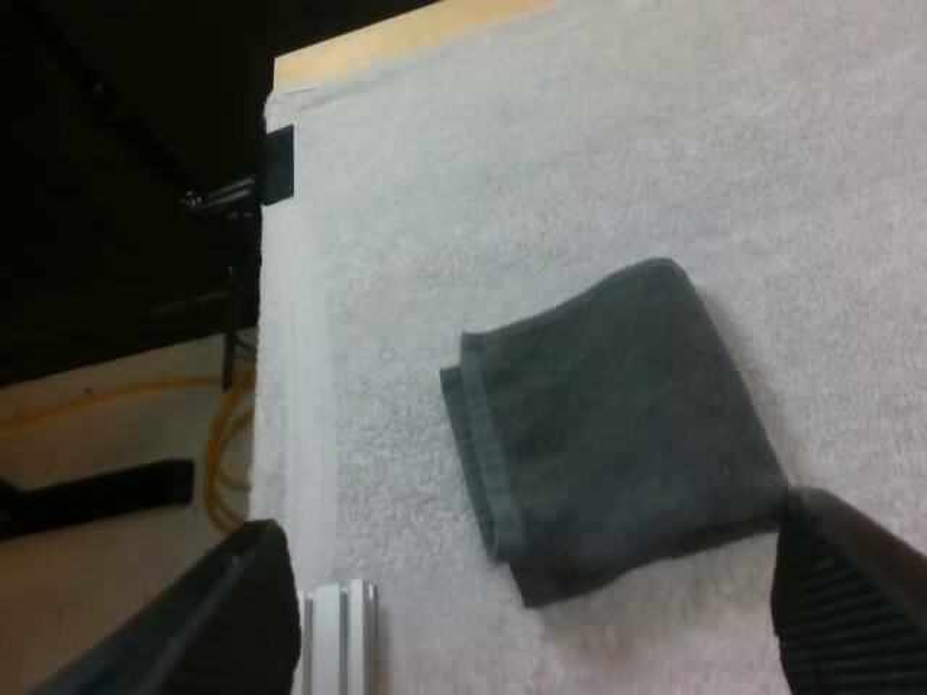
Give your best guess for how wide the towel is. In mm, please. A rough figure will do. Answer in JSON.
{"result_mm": 145}
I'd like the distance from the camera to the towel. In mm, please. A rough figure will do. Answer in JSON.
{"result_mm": 432}
